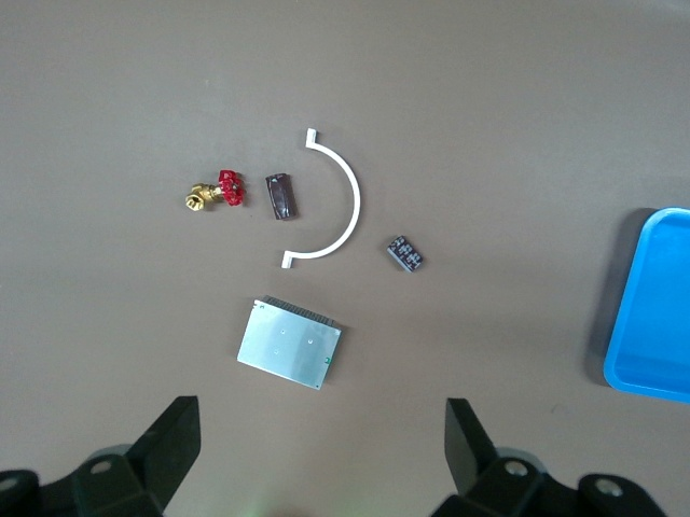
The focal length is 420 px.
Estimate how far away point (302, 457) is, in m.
0.673
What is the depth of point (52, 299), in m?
0.658
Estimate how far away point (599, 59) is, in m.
0.551
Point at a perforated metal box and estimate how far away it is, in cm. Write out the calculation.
Location: (288, 341)
Endpoints: (246, 326), (331, 356)
Span in the image = sqrt((331 - 246)^2 + (356 - 326)^2) = 90 px
True span ≈ 12.9 cm
Distance = focal length * true span / span in the image = 420 * 12.9 / 90 = 60.2 cm
